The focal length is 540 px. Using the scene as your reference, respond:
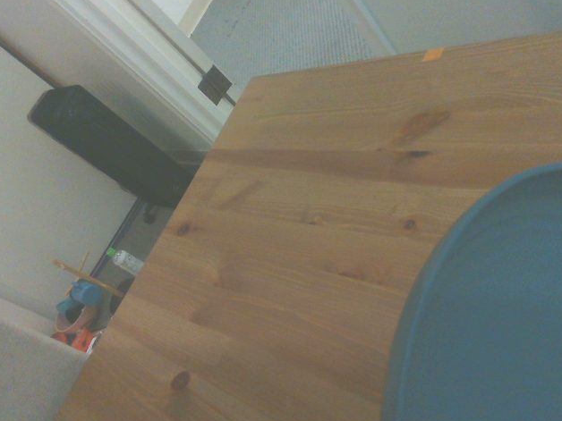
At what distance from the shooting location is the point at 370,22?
1069mm

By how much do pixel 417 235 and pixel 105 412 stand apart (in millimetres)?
406

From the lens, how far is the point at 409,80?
0.595 m

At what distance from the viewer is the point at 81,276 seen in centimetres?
214.6

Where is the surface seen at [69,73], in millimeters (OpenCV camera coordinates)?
(-881, -571, 2274)

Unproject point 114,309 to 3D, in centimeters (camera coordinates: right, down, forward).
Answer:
(-70.0, 42.0, 228.6)

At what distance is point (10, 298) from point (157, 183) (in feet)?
2.605

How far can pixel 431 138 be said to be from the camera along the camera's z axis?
527 mm

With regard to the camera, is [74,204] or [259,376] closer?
[259,376]

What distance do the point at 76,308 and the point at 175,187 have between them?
660mm

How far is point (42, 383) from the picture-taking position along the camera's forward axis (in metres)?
0.695

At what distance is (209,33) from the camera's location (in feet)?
11.146

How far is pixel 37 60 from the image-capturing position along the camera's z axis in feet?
7.579

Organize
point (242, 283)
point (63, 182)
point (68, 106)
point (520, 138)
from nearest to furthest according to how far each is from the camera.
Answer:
point (520, 138), point (242, 283), point (68, 106), point (63, 182)

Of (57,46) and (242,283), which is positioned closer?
(242,283)

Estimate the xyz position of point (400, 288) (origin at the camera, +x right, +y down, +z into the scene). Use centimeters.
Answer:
(10.0, 6.5, 45.5)

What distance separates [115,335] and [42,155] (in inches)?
75.78

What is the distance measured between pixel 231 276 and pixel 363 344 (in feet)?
0.671

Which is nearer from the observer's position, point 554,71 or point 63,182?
point 554,71

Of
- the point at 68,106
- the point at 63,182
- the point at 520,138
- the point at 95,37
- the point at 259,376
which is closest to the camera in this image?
the point at 520,138

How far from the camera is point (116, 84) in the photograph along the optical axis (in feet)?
6.985

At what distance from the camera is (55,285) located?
244.9 centimetres

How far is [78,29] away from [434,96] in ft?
5.325
